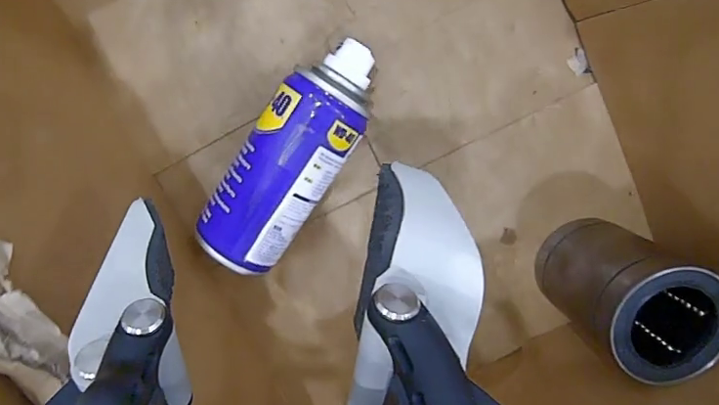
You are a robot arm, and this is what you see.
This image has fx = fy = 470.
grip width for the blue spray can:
1.7 inches
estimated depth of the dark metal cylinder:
6.9 inches
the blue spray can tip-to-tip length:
4.6 inches
